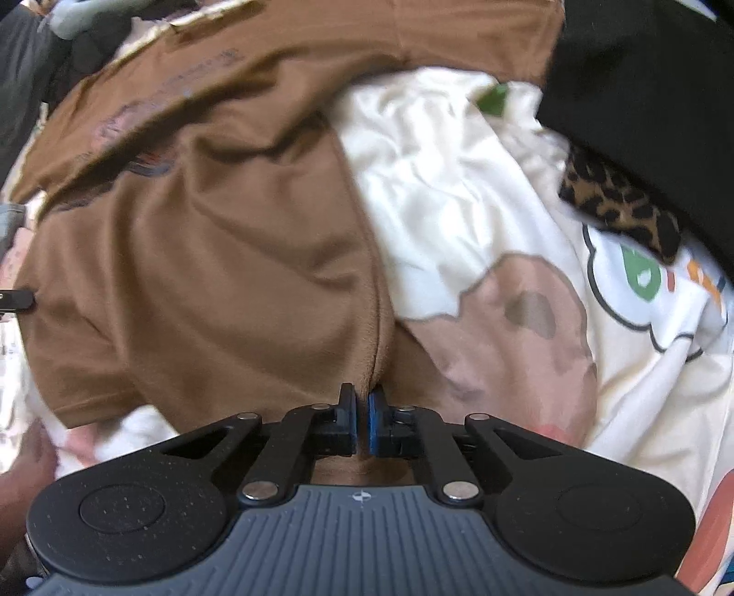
Has the spot at pixel [336, 357] got more than 0.1 m of space between it and the camera? Answer yes or no.
Answer:
yes
Has the spot at pixel [543, 356] got more than 0.3 m of space between it and the camera? Answer yes or no.
Answer:
no
Has the spot at pixel [142, 95] got more than 0.23 m of space between it and the camera? Answer yes or no.
Answer:
yes
Has the spot at pixel [531, 259] got more than 0.3 m of space between it and the camera? Answer yes or no.
Answer:
no
